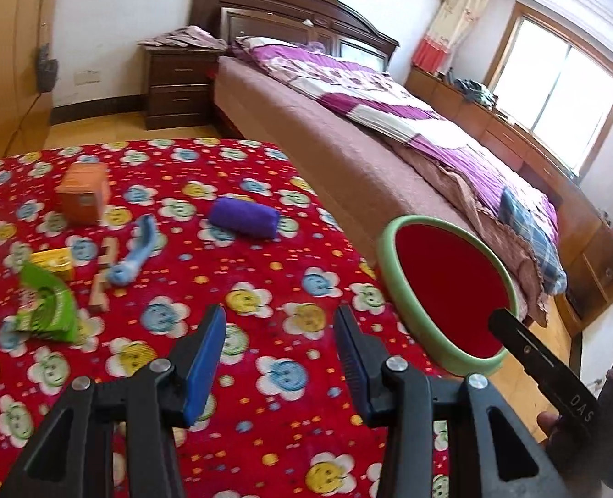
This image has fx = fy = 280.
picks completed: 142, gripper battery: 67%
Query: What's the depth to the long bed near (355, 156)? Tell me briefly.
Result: The depth of the long bed near (355, 156) is 0.848 metres.
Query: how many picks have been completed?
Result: 142 picks
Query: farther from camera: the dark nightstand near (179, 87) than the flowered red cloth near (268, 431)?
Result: Yes.
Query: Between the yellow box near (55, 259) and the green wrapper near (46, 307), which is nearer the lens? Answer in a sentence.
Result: Between the yellow box near (55, 259) and the green wrapper near (46, 307), the nearer to the camera turns out to be the green wrapper.
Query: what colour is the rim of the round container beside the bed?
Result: the rim is light green.
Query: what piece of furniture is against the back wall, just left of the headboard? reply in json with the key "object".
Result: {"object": "nightstand"}
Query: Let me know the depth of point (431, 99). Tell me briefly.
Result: The camera sees point (431, 99) at a depth of 2.680 metres.
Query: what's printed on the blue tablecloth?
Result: the tablecloth is actually red, and it's printed with smiley-faced flowers.
